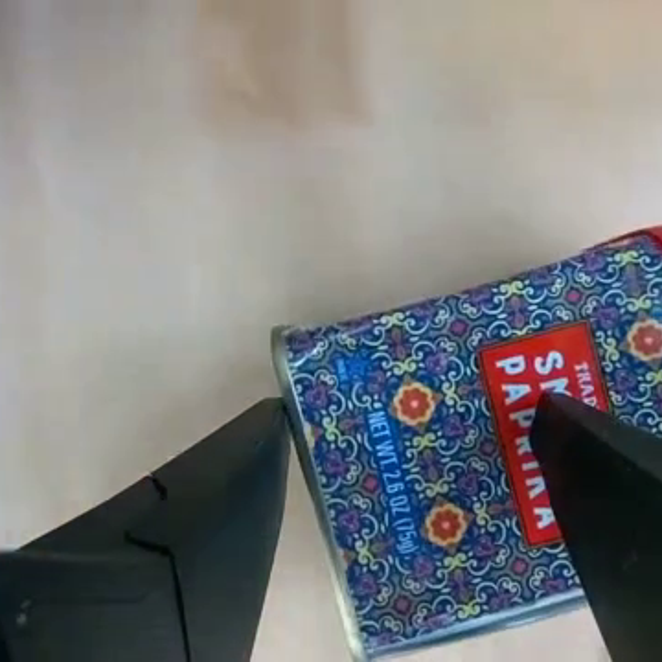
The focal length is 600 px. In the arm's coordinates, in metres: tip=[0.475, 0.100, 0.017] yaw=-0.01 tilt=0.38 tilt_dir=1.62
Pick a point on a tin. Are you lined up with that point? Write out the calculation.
Tin: pixel (521, 442)
Spot straight below the gripper: (428, 426)
Offset right in the picture ~ 0.015 m
Offset up in the picture ~ -0.001 m
Picture right, in the arm's axes = (cos(yaw), sin(yaw)) = (cos(-0.01), sin(-0.01)) = (1.000, -0.010)
Picture up, in the arm's axes = (-sin(yaw), cos(yaw)) = (0.010, 1.000)
Move = offset right * picture right + offset up * picture up = 0.015 * (1.000, -0.010) + (-0.001) * (0.010, 1.000) = (0.015, -0.001) m
Target = tip + move = (0.475, 0.100) + (0.015, -0.001) = (0.490, 0.099) m
Length of the move = sqrt(0.015**2 + (-0.001)**2) = 0.015 m
Lined up (within 0.02 m)? 0.015 < 0.02, so yes
